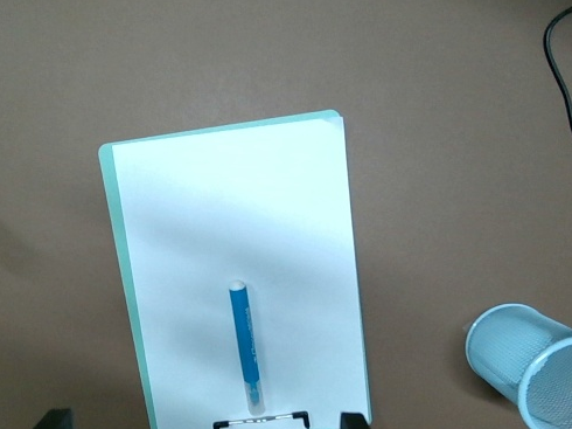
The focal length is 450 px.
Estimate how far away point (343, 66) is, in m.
0.40
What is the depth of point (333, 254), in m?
0.42
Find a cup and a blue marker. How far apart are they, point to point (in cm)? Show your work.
Cup: at (550, 368), depth ≈ 41.8 cm
Blue marker: at (239, 297), depth ≈ 41.9 cm
Difference in the image plane ≈ 29.8 cm
Depth difference = 41.9 - 41.8 = 0.1 cm
Total distance = sqrt(difference in the image plane^2 + depth difference^2) = sqrt(29.8^2 + 0.1^2) = 29.8 cm
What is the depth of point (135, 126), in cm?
41.0
